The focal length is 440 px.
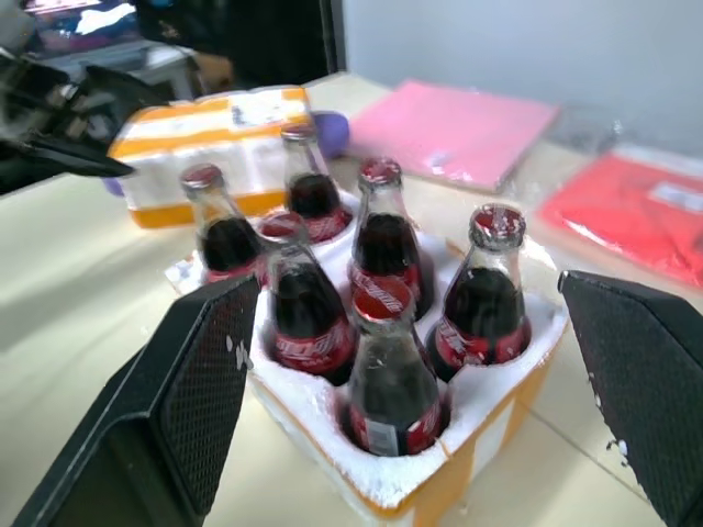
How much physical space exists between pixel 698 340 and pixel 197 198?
0.915 feet

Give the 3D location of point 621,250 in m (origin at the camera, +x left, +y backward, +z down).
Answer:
(-0.282, -0.437, -0.012)

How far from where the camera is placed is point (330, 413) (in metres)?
0.240

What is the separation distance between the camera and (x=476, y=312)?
0.804ft

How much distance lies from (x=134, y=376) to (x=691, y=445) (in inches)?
3.22

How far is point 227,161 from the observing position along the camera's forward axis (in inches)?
20.17

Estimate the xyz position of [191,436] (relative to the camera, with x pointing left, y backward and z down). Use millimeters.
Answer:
(24, -65, 27)

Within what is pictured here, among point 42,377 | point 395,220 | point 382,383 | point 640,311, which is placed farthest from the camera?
point 42,377

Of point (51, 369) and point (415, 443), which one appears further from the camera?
point (51, 369)

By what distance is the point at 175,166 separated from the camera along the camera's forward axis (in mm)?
504

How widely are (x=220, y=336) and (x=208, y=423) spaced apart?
1.4 cm

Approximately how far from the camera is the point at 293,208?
36.0 centimetres

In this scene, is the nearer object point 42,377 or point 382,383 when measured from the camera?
point 382,383

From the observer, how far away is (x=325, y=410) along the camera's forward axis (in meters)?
0.241

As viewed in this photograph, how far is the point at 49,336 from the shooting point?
1.438ft

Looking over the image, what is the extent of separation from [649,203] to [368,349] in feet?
1.488

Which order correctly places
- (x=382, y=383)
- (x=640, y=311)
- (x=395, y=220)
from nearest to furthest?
(x=640, y=311) → (x=382, y=383) → (x=395, y=220)

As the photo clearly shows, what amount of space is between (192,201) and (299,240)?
106mm

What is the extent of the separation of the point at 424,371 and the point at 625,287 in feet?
0.456

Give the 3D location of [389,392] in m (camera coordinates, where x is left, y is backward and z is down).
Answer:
(-0.021, -0.206, 0.062)

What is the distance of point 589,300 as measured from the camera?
0.090 metres

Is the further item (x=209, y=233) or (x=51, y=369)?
(x=51, y=369)

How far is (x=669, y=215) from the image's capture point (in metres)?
0.464
